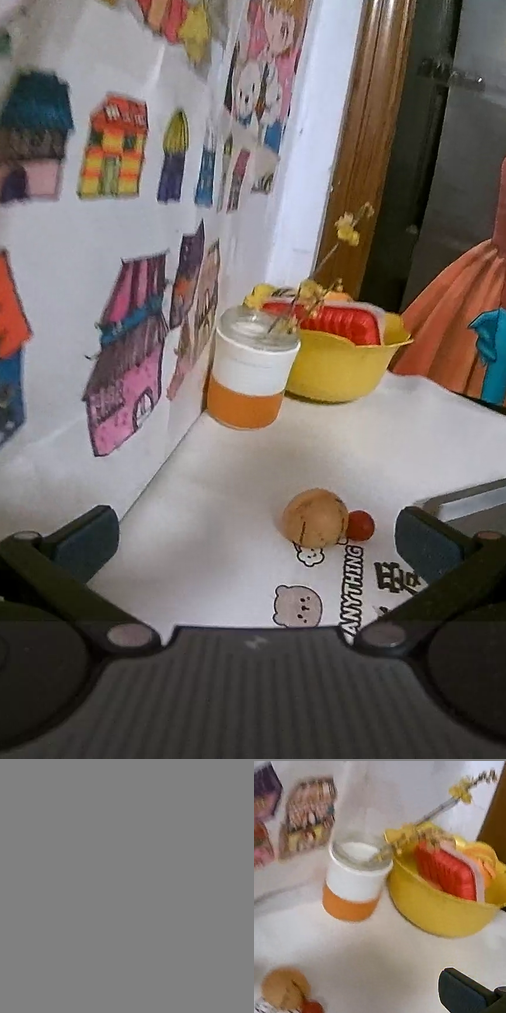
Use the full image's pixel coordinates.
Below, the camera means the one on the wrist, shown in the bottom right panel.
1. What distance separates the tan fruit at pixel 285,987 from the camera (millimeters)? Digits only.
291
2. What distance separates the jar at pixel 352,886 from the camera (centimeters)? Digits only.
39.4
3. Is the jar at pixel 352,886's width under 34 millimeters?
No.
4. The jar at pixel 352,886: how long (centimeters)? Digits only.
12.0
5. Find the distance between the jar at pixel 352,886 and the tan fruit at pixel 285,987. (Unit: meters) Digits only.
0.159
